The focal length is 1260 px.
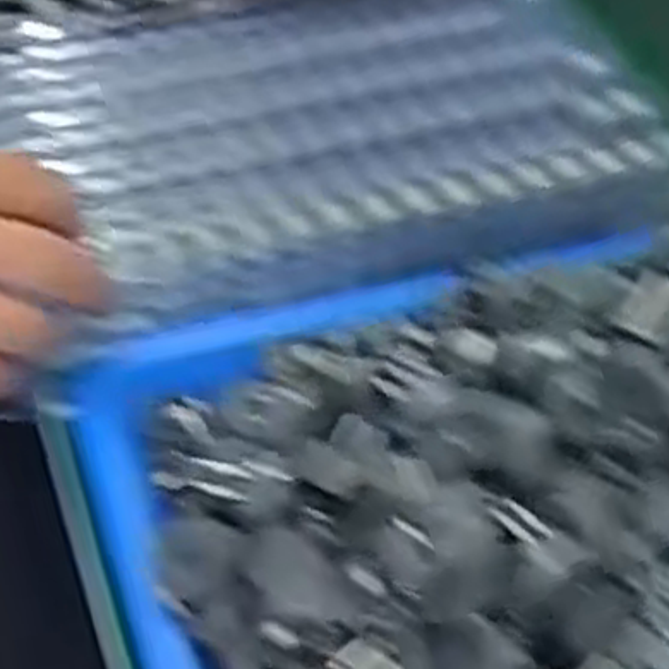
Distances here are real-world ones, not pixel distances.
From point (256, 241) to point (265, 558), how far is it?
0.687 feet

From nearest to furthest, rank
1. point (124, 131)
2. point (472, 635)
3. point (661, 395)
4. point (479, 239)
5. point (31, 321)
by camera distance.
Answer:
point (472, 635), point (661, 395), point (31, 321), point (479, 239), point (124, 131)

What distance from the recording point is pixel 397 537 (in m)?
0.388

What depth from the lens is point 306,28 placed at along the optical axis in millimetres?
756

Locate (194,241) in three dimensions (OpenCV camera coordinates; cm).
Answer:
(-6.3, -4.1, 58.9)

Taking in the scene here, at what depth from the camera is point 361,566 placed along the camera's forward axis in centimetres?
39.0

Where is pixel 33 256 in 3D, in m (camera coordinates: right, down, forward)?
(-0.112, -0.028, 0.491)

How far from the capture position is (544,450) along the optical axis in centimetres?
42.8

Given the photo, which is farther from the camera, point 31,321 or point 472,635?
point 31,321

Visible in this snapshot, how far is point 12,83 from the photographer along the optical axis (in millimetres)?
687

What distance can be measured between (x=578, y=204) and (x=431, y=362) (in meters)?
0.166

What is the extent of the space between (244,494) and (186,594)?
0.044m

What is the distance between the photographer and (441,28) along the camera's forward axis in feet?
2.467

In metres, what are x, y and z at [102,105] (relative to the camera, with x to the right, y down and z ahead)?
(-0.114, -0.112, 0.657)

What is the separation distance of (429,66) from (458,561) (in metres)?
0.396

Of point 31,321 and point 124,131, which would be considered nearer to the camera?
point 31,321

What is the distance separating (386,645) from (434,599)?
21 mm

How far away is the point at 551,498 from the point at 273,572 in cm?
9.6

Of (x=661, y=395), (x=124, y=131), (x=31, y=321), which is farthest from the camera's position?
(x=124, y=131)

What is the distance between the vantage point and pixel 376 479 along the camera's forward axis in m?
0.438

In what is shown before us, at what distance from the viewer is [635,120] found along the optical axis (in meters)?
0.659

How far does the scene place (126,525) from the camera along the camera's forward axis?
54.0cm

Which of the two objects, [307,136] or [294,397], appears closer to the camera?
[294,397]
